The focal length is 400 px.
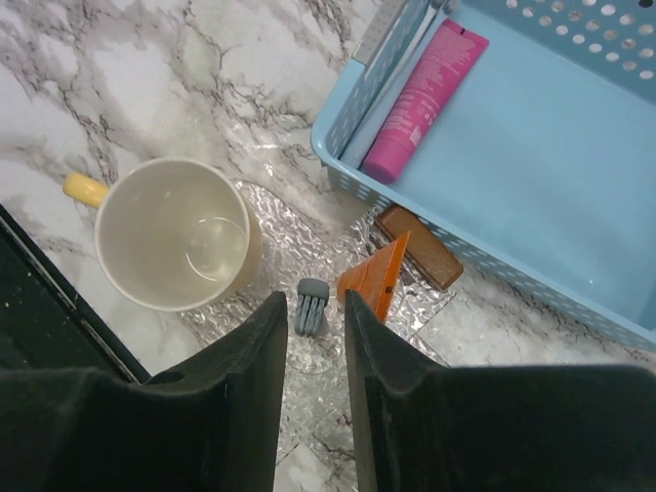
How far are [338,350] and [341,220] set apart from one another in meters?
0.100

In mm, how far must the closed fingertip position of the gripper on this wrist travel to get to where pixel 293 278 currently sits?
164

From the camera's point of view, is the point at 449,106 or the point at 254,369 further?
the point at 449,106

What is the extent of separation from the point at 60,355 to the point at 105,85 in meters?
0.215

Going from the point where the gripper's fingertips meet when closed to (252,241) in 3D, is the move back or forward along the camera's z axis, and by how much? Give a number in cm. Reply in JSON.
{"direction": "forward", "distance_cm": 7.0}

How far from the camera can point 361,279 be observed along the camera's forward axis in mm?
196

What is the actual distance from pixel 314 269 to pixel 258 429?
22.4cm

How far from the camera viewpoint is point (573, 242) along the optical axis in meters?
0.317

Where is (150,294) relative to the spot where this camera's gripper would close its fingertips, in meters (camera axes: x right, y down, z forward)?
(-0.092, 0.005, 0.067)

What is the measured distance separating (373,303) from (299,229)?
0.162 metres

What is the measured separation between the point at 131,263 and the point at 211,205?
77mm

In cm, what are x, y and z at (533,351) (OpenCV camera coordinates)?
(15.8, 8.0, 31.2)

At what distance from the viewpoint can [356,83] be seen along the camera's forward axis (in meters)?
0.241

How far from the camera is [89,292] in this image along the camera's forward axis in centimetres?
30.6

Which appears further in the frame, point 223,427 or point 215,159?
point 215,159

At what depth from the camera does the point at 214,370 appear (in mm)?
78

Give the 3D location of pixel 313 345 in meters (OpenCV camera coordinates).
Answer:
(-0.014, 0.074, 0.307)

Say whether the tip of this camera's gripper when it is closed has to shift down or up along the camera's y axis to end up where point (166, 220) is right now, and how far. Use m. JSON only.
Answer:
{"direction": "up", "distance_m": 0.038}

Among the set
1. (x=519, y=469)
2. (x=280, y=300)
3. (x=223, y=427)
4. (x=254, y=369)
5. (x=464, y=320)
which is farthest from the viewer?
(x=464, y=320)

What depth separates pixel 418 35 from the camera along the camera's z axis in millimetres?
322

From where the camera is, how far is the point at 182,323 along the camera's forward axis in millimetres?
306

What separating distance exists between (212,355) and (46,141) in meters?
0.323

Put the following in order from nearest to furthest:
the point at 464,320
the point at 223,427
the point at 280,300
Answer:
the point at 223,427 → the point at 280,300 → the point at 464,320

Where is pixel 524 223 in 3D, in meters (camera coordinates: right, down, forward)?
(0.153, -0.020, 0.318)

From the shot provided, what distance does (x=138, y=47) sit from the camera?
32.5 cm

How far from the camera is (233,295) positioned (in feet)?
1.014

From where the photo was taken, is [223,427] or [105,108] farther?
[105,108]
